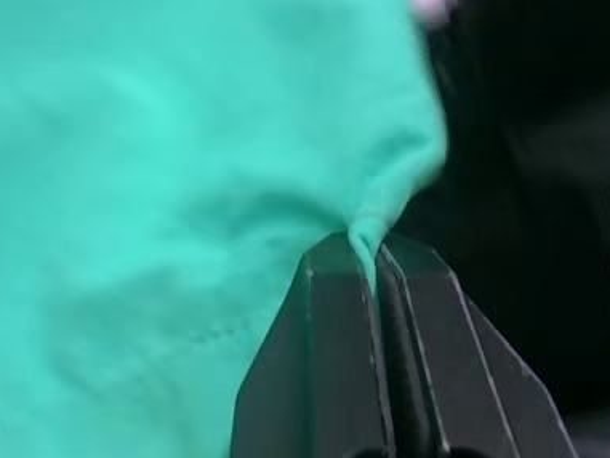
**Question:** How much deeper does the spot at (x=237, y=34) sit in the image than the spot at (x=325, y=311)?
**Answer:** 4.1 centimetres

**Question:** Report the depth value at the spot at (x=338, y=172).
**Answer:** 9.9 centimetres

**Question:** Is the spot at (x=341, y=311) out past 3 centimetres from the camera?
**Answer:** yes

**Question:** At what distance from the camera does the spot at (x=159, y=88) appear?
**Answer:** 11.5 centimetres

**Question:** how far away is the spot at (x=93, y=122) from the camera in this shot
**Answer:** 11.4 centimetres

